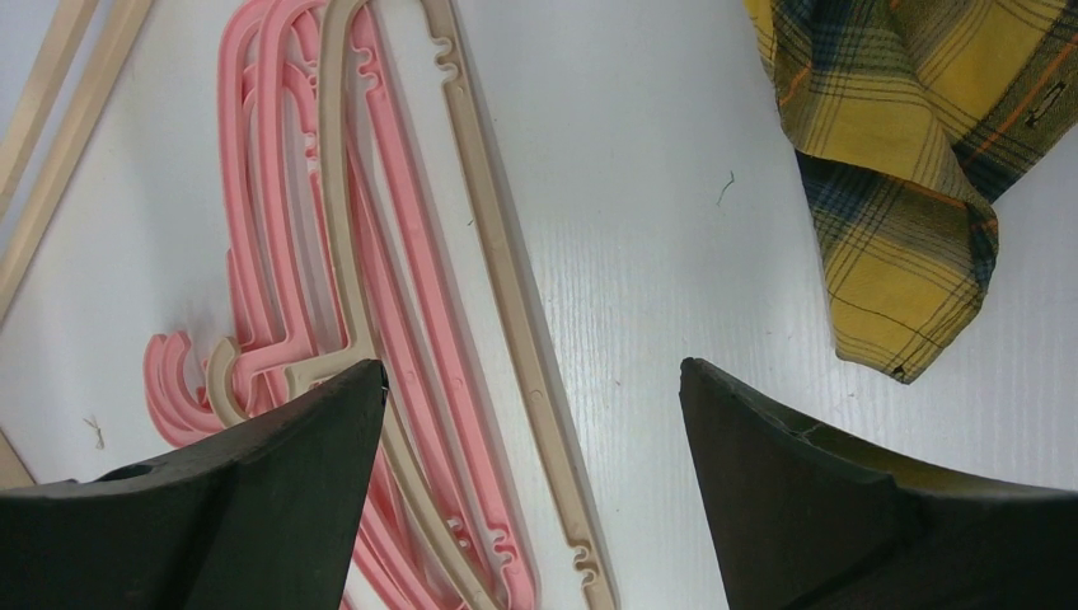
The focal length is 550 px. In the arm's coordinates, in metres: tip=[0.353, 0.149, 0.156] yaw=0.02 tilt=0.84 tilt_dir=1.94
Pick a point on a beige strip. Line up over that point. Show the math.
Beige strip: at (504, 263)
Where the gripper would land: (636, 310)
Error right in the picture ~ -0.074 m
Error up in the picture ~ 0.023 m
Picture right, in the arm's axes = (cos(yaw), sin(yaw)) = (cos(0.02), sin(0.02)) = (1.000, 0.020)
Picture up, in the arm's axes = (-sin(yaw), cos(yaw)) = (-0.020, 1.000)
Move = error right * picture right + error up * picture up = -0.074 * (1.000, 0.020) + 0.023 * (-0.020, 1.000) = (-0.074, 0.022) m
Goal = tip + move = (0.353, 0.149) + (-0.074, 0.022) = (0.279, 0.171) m
Distance to move = sqrt((-0.074)**2 + 0.022**2) = 0.077 m
Lined up already (within 0.02 m)? 0.077 >= 0.02, so no
